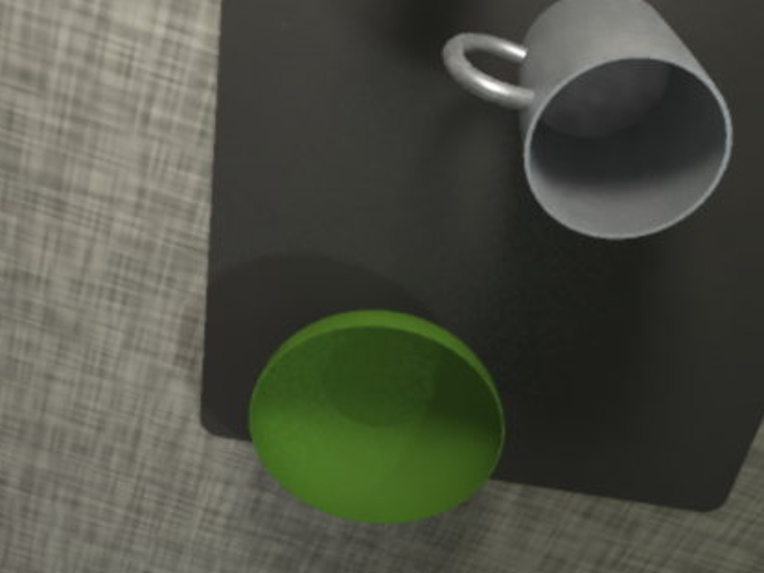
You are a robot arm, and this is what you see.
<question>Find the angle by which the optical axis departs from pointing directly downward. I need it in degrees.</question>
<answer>approximately 31 deg</answer>
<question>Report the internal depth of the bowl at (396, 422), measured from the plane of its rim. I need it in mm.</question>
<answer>approximately 50 mm</answer>
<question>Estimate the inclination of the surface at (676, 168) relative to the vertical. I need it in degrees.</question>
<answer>approximately 1 deg</answer>
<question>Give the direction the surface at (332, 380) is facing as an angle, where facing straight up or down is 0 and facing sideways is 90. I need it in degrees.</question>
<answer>approximately 1 deg</answer>
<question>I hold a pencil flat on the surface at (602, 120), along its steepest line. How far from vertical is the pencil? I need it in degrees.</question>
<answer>approximately 90 deg</answer>
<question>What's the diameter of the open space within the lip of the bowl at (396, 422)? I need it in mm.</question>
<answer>approximately 156 mm</answer>
